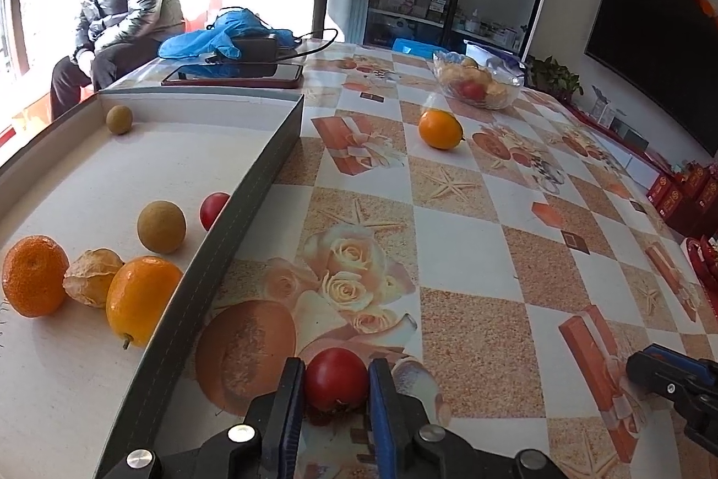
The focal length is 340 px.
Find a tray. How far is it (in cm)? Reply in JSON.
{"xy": [84, 394], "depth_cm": 10.4}
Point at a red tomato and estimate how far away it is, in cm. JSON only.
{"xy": [335, 385], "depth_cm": 10.7}
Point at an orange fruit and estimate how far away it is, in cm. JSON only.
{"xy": [145, 283], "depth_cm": 10.9}
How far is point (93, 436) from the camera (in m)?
0.095
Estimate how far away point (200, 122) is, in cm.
24.2
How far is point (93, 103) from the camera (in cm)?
22.1
